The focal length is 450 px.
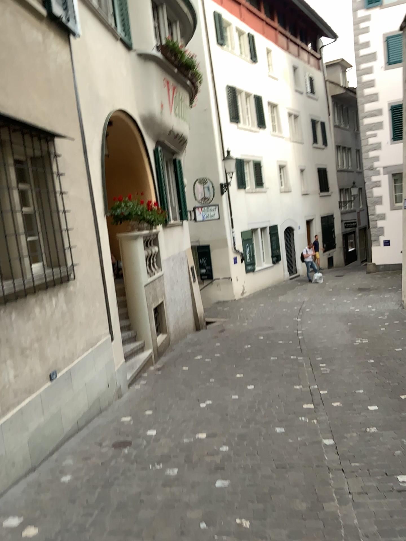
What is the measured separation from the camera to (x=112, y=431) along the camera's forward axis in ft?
14.8

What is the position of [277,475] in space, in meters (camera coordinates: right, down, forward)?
(0.54, 1.52, 3.34)

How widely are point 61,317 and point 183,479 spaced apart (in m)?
1.99

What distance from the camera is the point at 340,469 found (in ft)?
11.0

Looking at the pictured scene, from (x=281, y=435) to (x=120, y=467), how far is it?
1439 mm

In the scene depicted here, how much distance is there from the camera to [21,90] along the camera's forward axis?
4.14 metres

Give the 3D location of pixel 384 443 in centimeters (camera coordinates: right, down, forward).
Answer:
(149, 144, 372)

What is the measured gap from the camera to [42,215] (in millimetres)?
4273

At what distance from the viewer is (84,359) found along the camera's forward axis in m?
4.88

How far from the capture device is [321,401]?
4871 millimetres

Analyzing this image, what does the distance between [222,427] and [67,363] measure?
164 centimetres

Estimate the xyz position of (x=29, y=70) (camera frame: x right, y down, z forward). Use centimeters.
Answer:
(-167, -190, 433)

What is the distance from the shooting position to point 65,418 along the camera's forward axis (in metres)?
4.36

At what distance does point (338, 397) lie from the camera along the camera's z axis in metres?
4.95

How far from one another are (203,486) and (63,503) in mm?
975

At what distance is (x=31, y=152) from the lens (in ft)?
13.8
